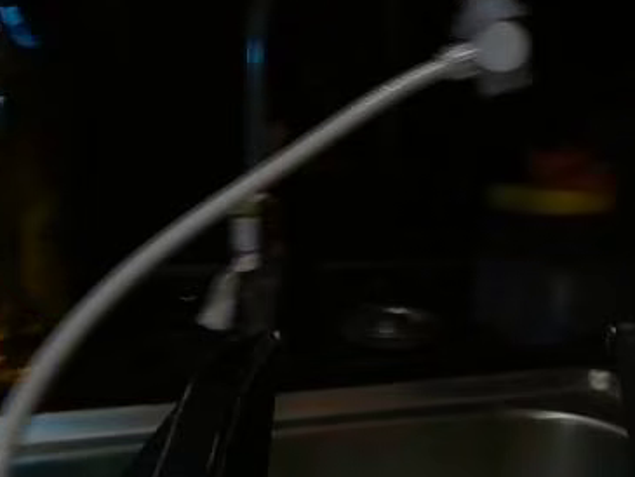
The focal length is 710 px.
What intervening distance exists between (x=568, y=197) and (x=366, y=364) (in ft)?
0.65

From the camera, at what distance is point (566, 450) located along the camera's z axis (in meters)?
0.48

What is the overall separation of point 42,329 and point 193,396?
436mm

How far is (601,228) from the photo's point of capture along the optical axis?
534mm

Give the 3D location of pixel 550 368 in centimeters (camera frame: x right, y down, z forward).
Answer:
(18.1, 10.0, 53.5)

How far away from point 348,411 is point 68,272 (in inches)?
8.39

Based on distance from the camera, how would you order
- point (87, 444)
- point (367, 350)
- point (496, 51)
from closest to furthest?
point (496, 51), point (87, 444), point (367, 350)

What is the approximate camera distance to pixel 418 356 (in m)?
0.54

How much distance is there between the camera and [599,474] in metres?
0.47

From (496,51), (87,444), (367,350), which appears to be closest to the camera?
(496,51)

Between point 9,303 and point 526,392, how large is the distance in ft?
1.19

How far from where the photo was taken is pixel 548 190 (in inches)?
20.83

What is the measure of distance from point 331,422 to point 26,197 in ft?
0.80

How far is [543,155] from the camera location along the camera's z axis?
53.6 cm

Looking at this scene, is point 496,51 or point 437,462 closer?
point 496,51

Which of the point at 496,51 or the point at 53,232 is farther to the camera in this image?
the point at 53,232

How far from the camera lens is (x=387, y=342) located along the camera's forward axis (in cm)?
54.1

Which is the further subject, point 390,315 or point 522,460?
point 390,315

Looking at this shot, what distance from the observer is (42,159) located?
46.2 cm

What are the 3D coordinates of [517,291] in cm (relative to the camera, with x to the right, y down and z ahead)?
(16.0, 4.1, 55.6)

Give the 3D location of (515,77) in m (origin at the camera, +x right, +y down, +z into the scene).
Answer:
(0.115, -0.095, 0.404)

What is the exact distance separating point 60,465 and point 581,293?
1.285ft

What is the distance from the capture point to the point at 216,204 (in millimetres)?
389
